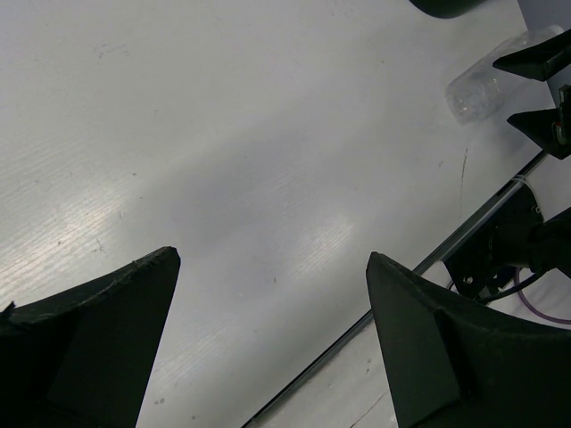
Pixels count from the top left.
What distance is the surface at x=133, y=60 from the camera at? Roughly is fine. Approx. 0.32m.
Could you tell me how far apart the surface at x=99, y=117 and the surface at x=133, y=60 really are? Roughly is fine. Approx. 0.06m.
Estimate how far from the lens the surface at x=172, y=218 is. Roughly is fine. Approx. 0.34m.
Can you tell how far the surface at x=98, y=275 is from the camera? Roughly is fine. Approx. 0.32m.
I'd like to know how much farther the surface at x=280, y=137 is than the surface at x=99, y=117 from where the camera is. Roughly is fine. Approx. 0.07m.
Seen from the camera, which is farther off, the surface at x=227, y=292 or the surface at x=459, y=328? The surface at x=227, y=292.
